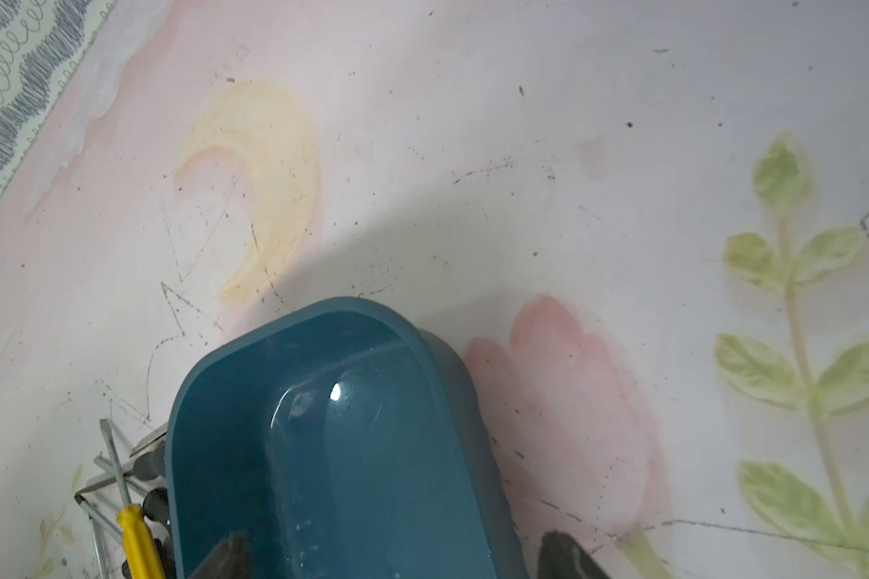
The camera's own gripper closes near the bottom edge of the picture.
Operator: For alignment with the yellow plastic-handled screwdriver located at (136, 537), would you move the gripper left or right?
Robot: For the yellow plastic-handled screwdriver located at (136, 537), it's left.
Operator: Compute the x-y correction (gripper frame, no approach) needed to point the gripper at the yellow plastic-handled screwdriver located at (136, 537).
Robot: Aligning the claw with the yellow plastic-handled screwdriver located at (136, 537) in gripper coordinates takes 17.0cm left and 17.6cm down.
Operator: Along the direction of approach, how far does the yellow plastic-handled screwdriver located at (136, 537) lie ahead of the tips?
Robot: Roughly 14.1cm.
